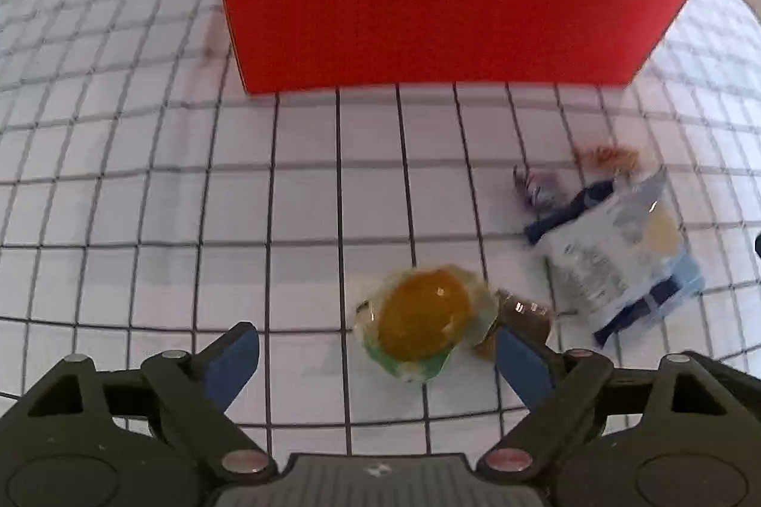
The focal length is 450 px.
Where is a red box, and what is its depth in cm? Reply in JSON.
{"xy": [340, 20], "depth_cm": 21.8}
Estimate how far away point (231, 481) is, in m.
0.055
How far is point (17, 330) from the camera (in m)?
0.198
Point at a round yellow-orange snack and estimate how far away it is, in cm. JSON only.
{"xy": [424, 318], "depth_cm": 20.2}
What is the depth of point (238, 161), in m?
0.253
